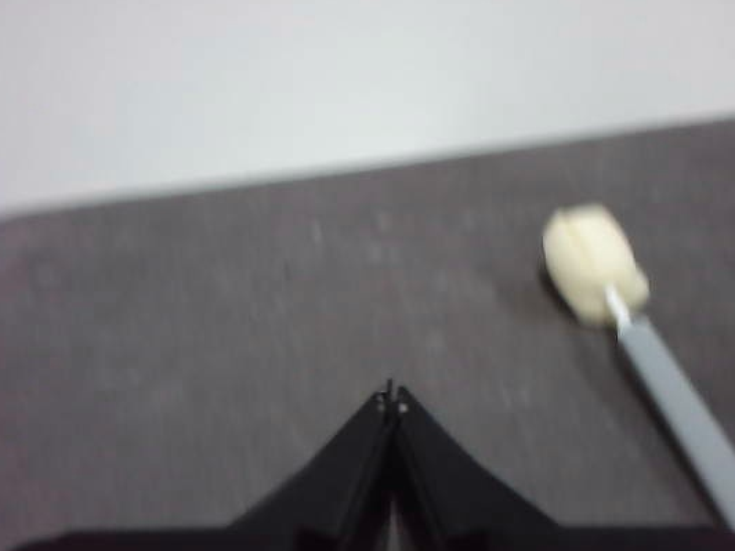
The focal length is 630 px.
Let me know the depth of pixel (x=517, y=72). (Unit: centimetres)
About 73.5 centimeters.
At what distance from the camera does the cup brush seen at (x=658, y=379) appear (centimetres)?
About 31.3 centimeters.
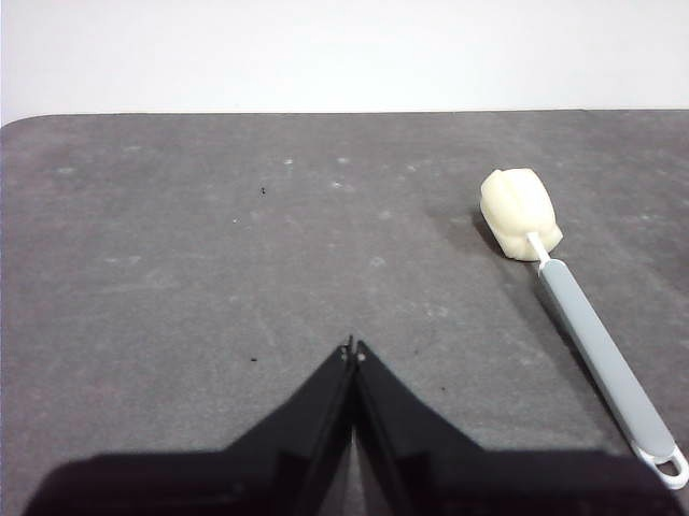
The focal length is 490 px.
Let me know the depth of pixel (x=595, y=118). (Unit: centimetres)
About 75.3 centimeters.
At what distance from the camera does the cup brush seen at (x=576, y=316) appear (centimetres)?
About 31.1 centimeters.
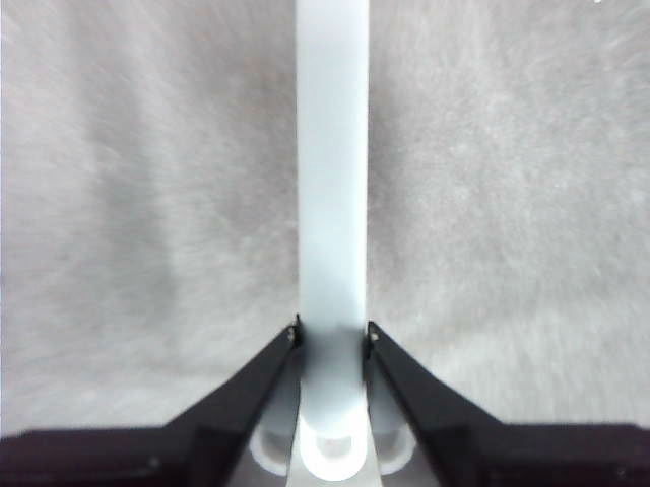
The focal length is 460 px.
Let me know the depth of the pale handle seen at (x=331, y=183). (Unit: centimetres)
About 11.4 centimeters.
At what distance from the camera does pixel (x=24, y=113) appear (centimetres)?
About 20.5 centimeters.
